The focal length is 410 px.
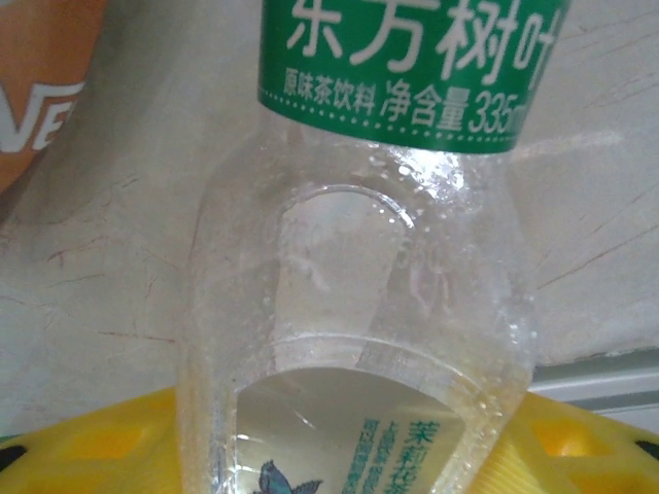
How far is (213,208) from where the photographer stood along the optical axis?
10.2 cm

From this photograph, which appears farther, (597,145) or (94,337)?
(94,337)

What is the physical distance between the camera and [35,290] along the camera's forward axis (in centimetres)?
11.6

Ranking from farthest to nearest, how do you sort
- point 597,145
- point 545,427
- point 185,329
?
point 185,329 > point 597,145 > point 545,427

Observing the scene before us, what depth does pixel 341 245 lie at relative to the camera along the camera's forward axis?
10.2 centimetres

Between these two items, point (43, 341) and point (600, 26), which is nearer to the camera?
point (600, 26)

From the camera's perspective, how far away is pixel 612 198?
3.94 inches

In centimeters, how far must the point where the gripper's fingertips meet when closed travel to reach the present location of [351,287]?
2.8

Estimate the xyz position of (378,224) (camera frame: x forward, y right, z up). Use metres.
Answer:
(0.101, 0.014, 0.006)

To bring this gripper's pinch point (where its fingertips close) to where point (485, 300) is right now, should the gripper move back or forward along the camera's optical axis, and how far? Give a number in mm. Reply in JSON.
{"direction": "forward", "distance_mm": 22}

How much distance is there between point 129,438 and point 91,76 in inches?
2.89

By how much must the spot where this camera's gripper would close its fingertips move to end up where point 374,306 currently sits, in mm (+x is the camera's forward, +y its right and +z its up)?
(12, 12, 20)

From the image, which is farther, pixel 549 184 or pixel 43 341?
pixel 43 341

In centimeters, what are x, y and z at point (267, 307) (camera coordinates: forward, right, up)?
(10.5, -1.5, -1.5)

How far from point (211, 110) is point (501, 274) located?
0.284 feet

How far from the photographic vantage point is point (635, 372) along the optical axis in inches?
5.17

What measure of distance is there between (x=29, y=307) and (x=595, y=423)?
144 mm

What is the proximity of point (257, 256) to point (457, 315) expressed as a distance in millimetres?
57

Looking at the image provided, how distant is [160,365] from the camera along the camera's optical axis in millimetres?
132

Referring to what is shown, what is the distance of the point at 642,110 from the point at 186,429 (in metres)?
0.12

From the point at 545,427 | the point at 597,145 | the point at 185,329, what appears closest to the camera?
the point at 545,427

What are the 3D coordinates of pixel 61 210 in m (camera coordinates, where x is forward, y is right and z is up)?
(0.103, -0.067, 0.010)

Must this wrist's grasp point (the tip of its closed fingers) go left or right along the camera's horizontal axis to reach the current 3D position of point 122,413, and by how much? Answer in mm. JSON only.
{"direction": "left", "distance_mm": 37}

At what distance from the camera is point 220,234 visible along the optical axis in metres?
0.11

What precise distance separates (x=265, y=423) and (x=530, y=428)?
45 millimetres

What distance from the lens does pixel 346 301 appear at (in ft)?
0.34

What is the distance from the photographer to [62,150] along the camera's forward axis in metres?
0.09
